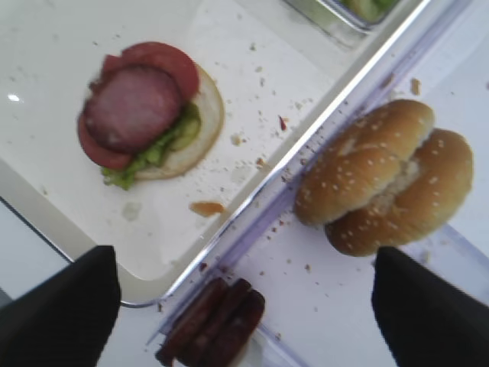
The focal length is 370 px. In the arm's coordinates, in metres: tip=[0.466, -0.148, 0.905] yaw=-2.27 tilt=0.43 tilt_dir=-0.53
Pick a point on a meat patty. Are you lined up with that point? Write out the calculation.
Meat patty: pixel (134, 103)
Spot straight below the gripper: (259, 228)
Gap right in the image ≈ -0.073 m
Gap up in the image ≈ 0.077 m
Image right, in the arm's axes = (cos(yaw), sin(yaw)) = (cos(-2.27), sin(-2.27)) = (-0.644, -0.765)
Image up, in the arm's axes = (-sin(yaw), cos(yaw)) = (0.765, -0.644)
Move = gap right * image right + gap up * image up = -0.073 * (-0.644, -0.765) + 0.077 * (0.765, -0.644) = (0.106, 0.006) m
Goal = tip + move = (0.466, -0.148) + (0.106, 0.006) = (0.572, -0.142) m
Distance to move = sqrt(0.106^2 + 0.006^2) = 0.106 m
Lined up (within 0.02 m)? 0.106 >= 0.02, so no
